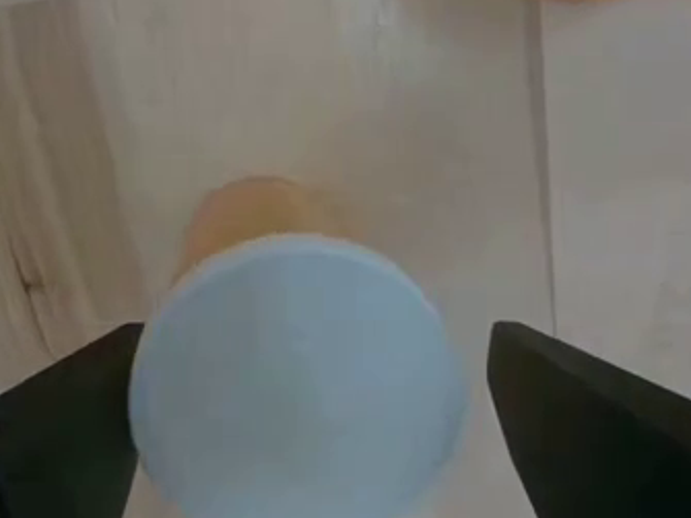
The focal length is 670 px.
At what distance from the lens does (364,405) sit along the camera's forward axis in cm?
8.8

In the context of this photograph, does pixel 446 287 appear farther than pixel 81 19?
Yes

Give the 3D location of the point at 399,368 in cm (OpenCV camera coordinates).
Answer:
(0.7, 1.4, 8.8)

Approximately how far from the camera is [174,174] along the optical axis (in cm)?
14.2

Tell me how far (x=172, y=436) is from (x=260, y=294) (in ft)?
0.074

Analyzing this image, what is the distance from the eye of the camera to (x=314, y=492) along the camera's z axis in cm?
9.1

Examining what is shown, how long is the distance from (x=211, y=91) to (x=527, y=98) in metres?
0.069

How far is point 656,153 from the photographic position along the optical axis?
16.1 cm

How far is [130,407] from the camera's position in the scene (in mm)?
86

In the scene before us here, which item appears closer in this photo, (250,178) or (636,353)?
(250,178)

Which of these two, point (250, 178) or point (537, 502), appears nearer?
point (537, 502)

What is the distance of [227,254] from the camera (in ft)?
0.274

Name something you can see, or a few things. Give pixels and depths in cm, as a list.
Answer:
- white cap (295, 389): 8.6 cm

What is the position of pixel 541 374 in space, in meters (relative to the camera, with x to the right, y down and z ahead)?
(0.026, 0.015, 0.094)

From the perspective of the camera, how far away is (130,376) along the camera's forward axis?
0.285ft

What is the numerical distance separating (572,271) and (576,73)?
0.150 ft

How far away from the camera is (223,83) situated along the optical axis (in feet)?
0.454

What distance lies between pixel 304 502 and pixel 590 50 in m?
0.114
